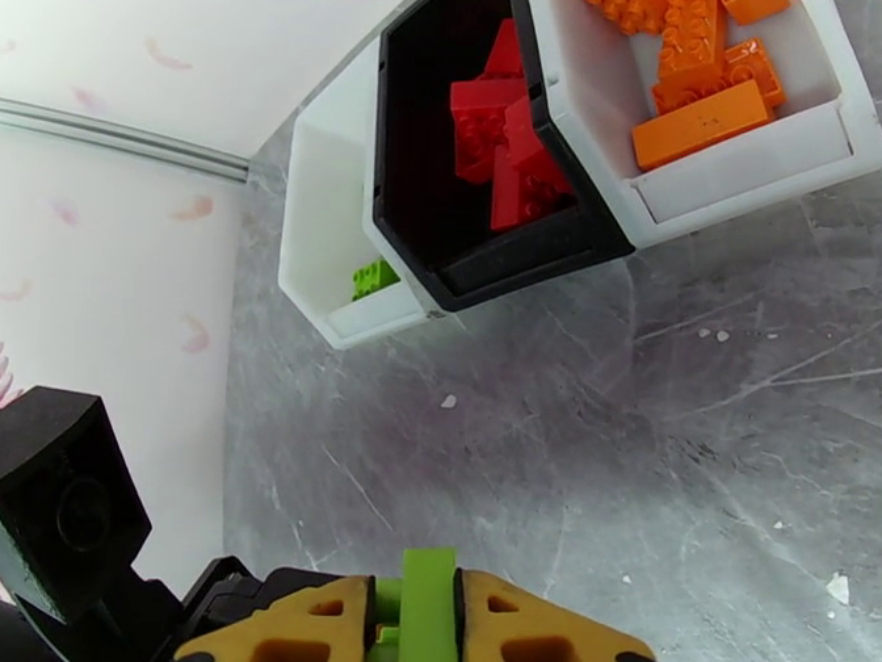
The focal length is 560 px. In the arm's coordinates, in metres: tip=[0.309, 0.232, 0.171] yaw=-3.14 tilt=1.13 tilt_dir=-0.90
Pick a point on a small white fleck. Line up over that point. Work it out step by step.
Small white fleck: pixel (836, 586)
Spot straight below the gripper: (733, 515)
Gap right in the picture ≈ 0.048 m
Gap up in the picture ≈ -0.035 m
Picture right, in the arm's axes = (cos(yaw), sin(yaw)) = (cos(-3.14), sin(-3.14)) = (-1.000, -0.002)
Picture up, in the arm's axes = (-sin(yaw), cos(yaw)) = (0.002, -1.000)
Move = gap right * picture right + gap up * picture up = 0.048 * (-1.000, -0.002) + (-0.035) * (0.002, -1.000) = (-0.048, 0.035) m
Target = tip + move = (0.309, 0.232) + (-0.048, 0.035) = (0.261, 0.267) m
Distance to move = sqrt((-0.048)^2 + 0.035^2) = 0.059 m
Already lined up (within 0.02 m)? 0.059 >= 0.02, so no
